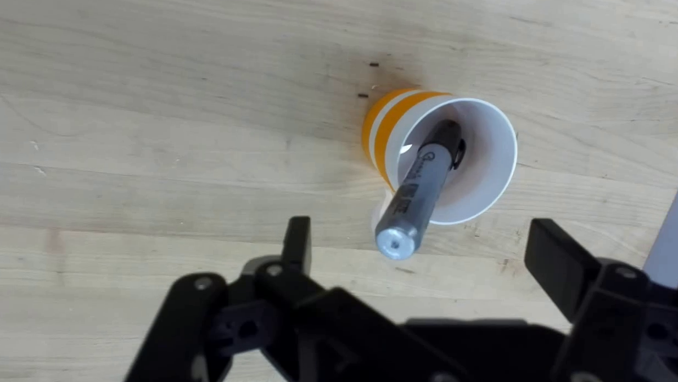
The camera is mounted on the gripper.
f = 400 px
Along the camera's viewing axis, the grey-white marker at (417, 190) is 7.6 inches out.
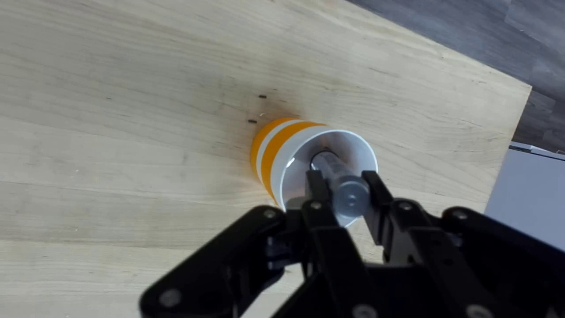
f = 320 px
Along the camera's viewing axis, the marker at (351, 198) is 6.0 inches out.
